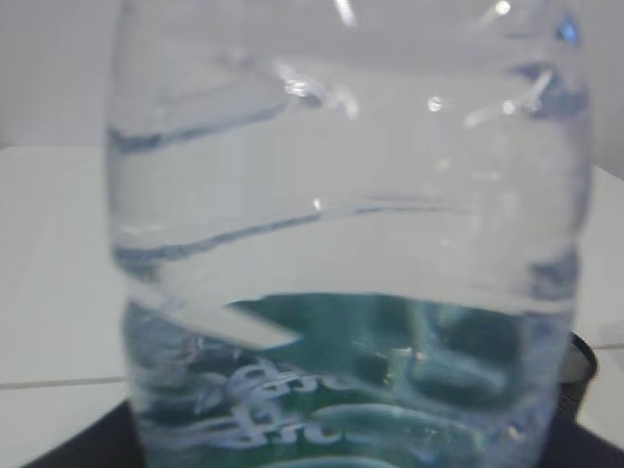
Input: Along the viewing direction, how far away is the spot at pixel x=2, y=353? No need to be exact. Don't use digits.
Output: forty-eight centimetres
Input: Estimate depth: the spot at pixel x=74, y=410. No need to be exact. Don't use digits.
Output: forty-three centimetres
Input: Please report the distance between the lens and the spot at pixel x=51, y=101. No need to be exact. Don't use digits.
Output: ninety centimetres
